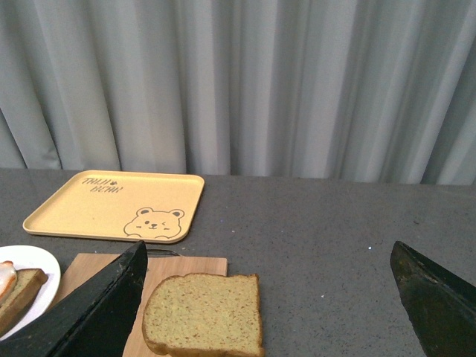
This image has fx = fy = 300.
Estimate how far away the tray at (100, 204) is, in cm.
62.2
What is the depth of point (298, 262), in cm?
48.1
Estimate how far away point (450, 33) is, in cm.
56.5
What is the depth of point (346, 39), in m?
0.576
